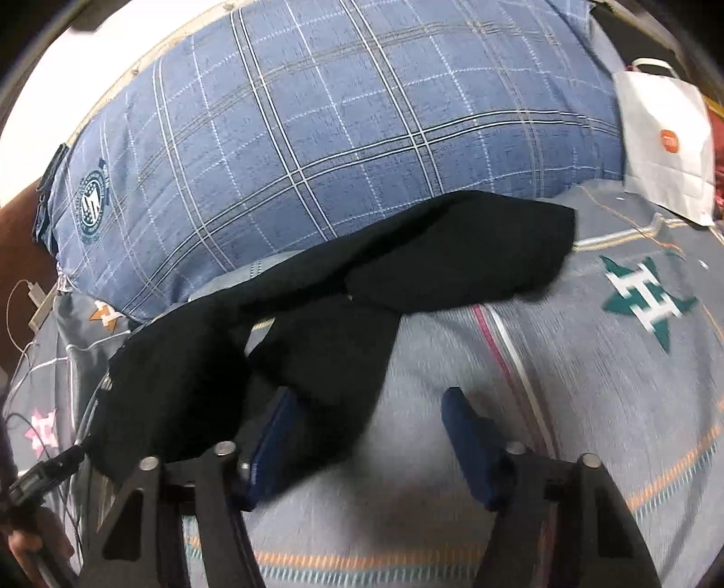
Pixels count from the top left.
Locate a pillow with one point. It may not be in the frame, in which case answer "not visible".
(340, 136)

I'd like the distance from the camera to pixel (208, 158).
Roughly 28.8 cm from the viewpoint.

